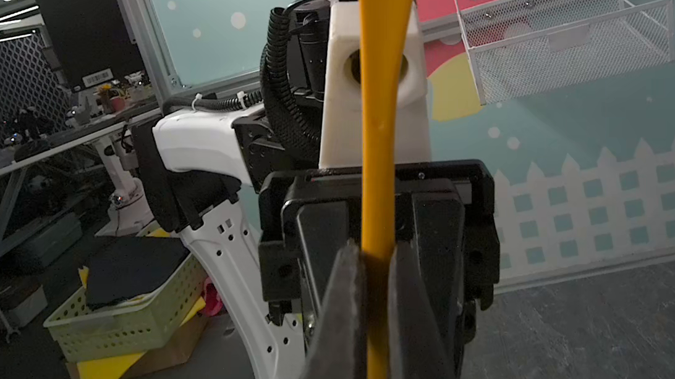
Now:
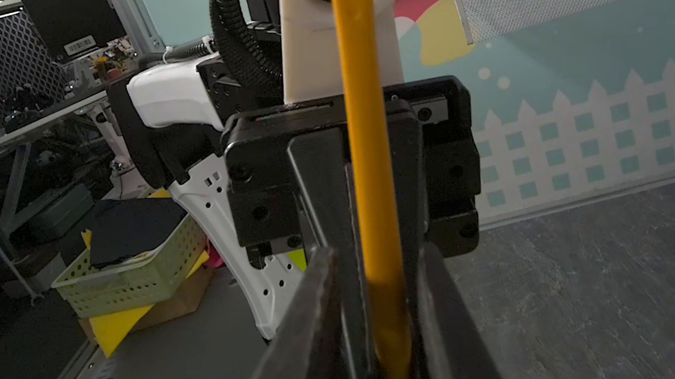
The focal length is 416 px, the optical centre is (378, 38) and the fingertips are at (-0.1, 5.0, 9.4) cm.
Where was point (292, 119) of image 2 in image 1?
[324, 185]
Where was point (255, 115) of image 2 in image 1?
[292, 176]
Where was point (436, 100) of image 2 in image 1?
[460, 183]
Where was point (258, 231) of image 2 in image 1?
[281, 288]
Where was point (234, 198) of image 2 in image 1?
[265, 254]
